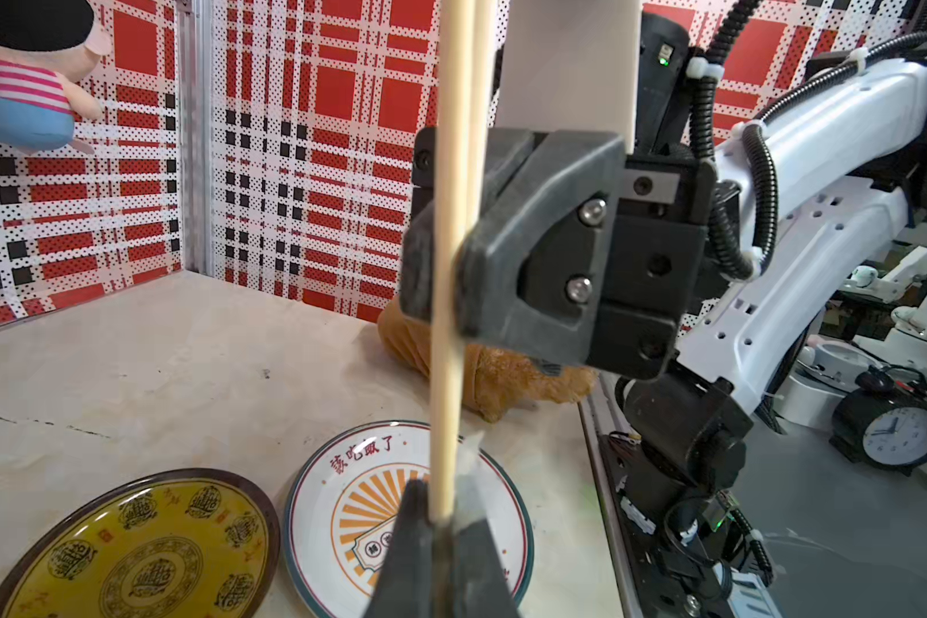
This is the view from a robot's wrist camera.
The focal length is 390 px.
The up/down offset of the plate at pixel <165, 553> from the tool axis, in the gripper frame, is 19.3cm down.
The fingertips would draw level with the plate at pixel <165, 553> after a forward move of 9.9cm.
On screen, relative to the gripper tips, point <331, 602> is lower.
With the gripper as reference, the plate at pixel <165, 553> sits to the left.
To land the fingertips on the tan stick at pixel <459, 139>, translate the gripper 0.3cm right, 8.0cm up and 0.5cm back.
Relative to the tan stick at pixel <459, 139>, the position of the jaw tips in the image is lower.
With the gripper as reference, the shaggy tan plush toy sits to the right.
